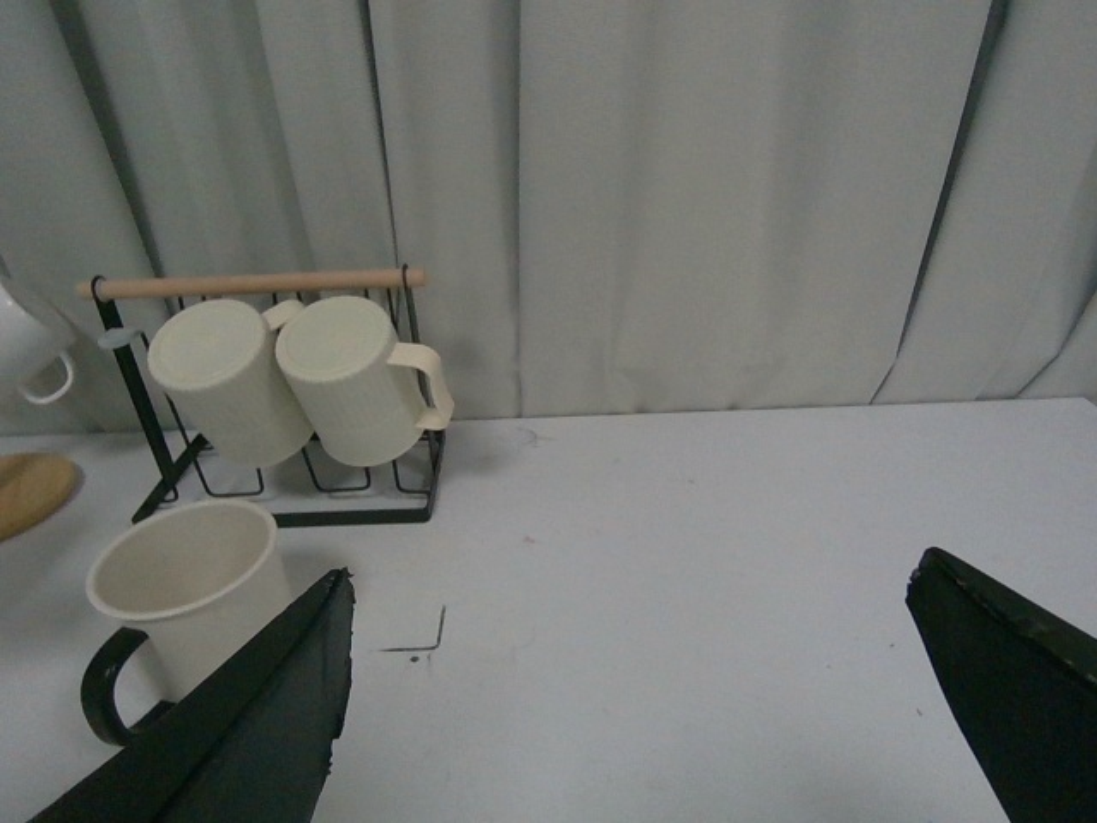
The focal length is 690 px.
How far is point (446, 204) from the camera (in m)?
0.515
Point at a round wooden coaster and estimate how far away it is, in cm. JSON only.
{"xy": [36, 480], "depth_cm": 55.6}
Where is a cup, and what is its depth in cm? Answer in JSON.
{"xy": [348, 369], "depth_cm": 41.6}
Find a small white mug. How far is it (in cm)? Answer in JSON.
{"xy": [211, 355], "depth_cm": 42.2}
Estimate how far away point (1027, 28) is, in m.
0.454
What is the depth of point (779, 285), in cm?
56.5
